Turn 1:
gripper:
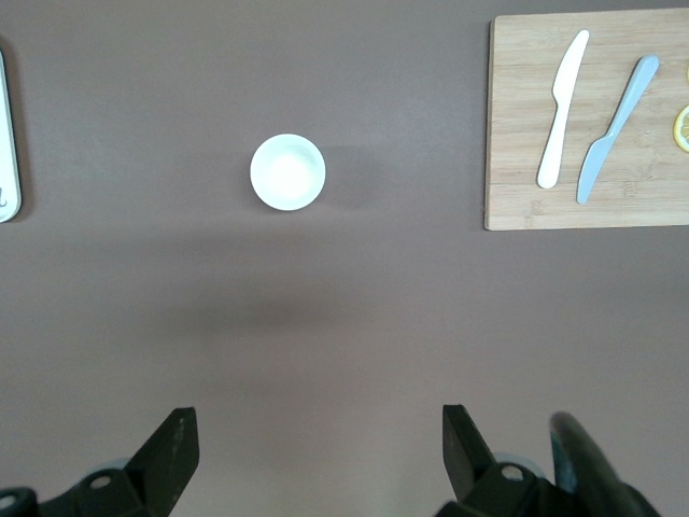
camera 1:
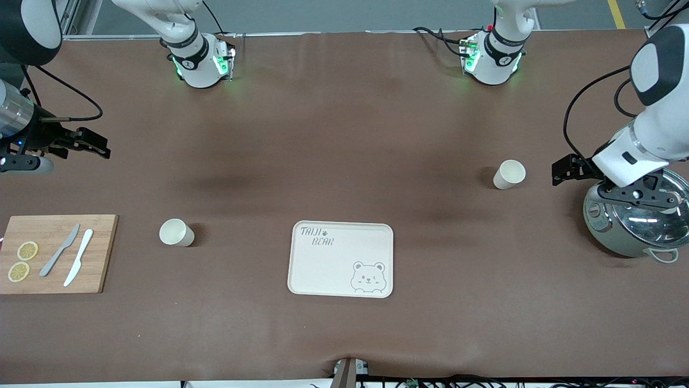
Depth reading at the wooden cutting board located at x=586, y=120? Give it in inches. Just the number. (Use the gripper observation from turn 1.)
18.6
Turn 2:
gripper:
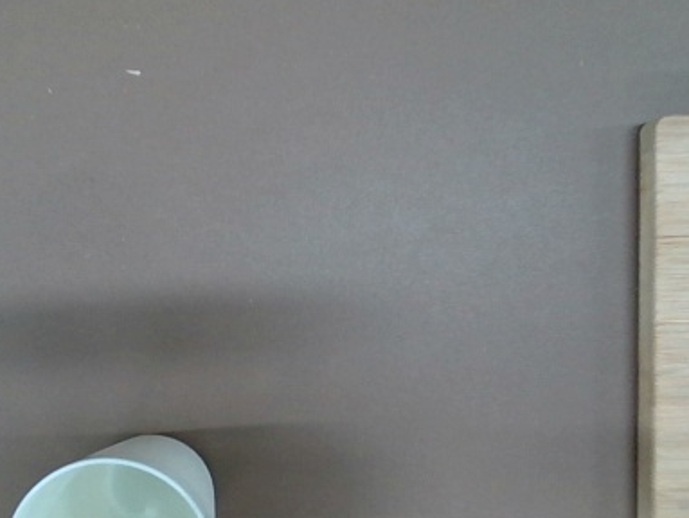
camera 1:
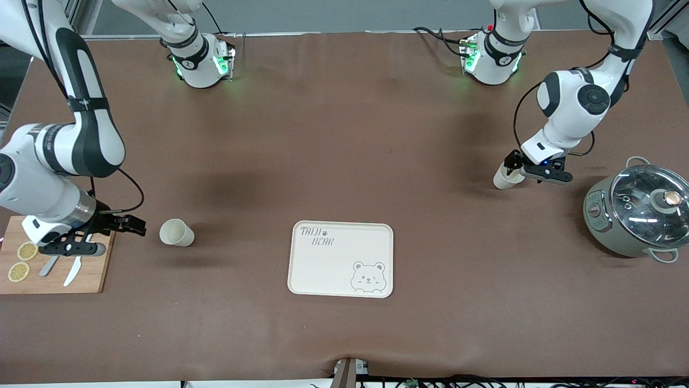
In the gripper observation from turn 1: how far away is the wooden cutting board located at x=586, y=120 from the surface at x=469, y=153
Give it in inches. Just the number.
5.3
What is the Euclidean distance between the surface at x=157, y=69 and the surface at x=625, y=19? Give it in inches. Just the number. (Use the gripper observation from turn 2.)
8.3
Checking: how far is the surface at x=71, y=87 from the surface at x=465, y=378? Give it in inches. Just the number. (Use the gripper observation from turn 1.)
23.7
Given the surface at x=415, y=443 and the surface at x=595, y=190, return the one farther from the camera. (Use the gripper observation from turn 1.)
surface at x=415, y=443
